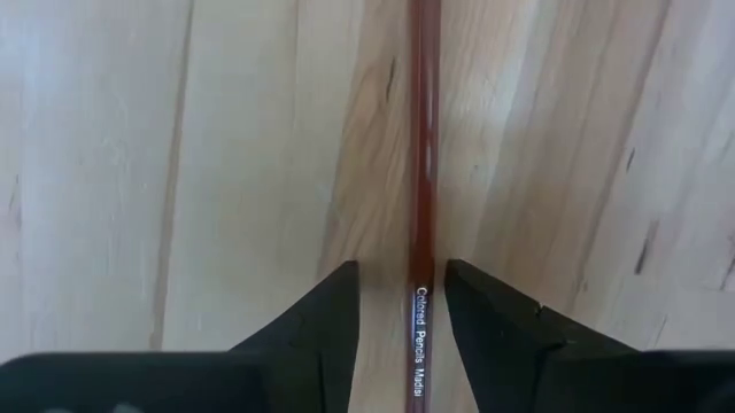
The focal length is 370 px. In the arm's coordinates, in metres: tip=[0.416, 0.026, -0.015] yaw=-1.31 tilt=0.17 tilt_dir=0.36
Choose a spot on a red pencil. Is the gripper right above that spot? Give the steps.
Red pencil: at (422, 172)
Spot straight below the gripper: (404, 271)
Error right in the image ~ 0.004 m
Error up in the image ~ 0.029 m
Image right, in the arm's axes = (cos(yaw), sin(yaw)) = (cos(-1.31), sin(-1.31)) = (0.258, -0.966)
Image up, in the arm's axes = (-sin(yaw), cos(yaw)) = (0.966, 0.258)
Move = error right * image right + error up * image up = 0.004 * (0.258, -0.966) + 0.029 * (0.966, 0.258) = (0.029, 0.004) m
Target = tip + move = (0.416, 0.026) + (0.029, 0.004) = (0.445, 0.030) m
Distance to move = sqrt(0.029**2 + 0.004**2) = 0.029 m
Lined up (within 0.02 m)? 0.029 >= 0.02, so no
